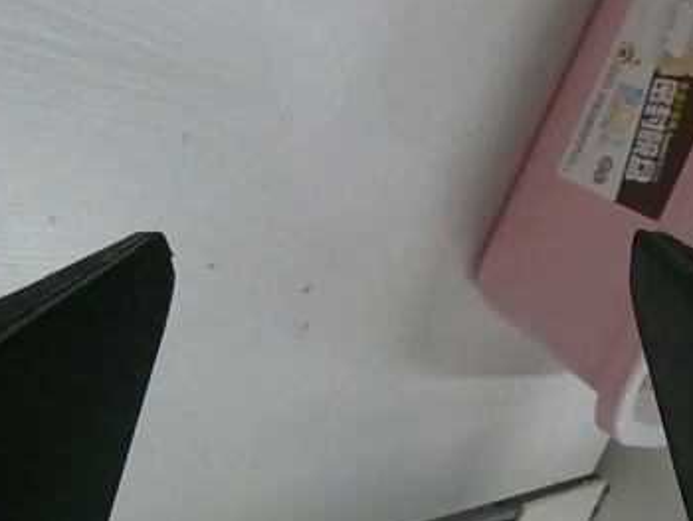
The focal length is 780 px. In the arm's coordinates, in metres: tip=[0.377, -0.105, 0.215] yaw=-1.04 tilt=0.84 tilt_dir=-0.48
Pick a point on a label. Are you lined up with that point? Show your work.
Label: pixel (686, 24)
Spot straight below the gripper: (27, 20)
Offset right in the picture: about 0.346 m
Offset up in the picture: about -0.062 m
Picture right, in the arm's axes = (cos(yaw), sin(yaw)) = (cos(-1.04), sin(-1.04)) = (0.506, -0.862)
Picture up, in the arm's axes = (-sin(yaw), cos(yaw)) = (0.862, 0.506)
Move = offset right * picture right + offset up * picture up = 0.346 * (0.506, -0.862) + (-0.062) * (0.862, 0.506) = (0.122, -0.330) m
New position = tip + move = (0.377, -0.105) + (0.122, -0.330) = (0.499, -0.435) m
Length of the move = sqrt(0.122^2 + (-0.330)^2) = 0.352 m
Lined up (within 0.02 m)? 0.352 >= 0.02, so no
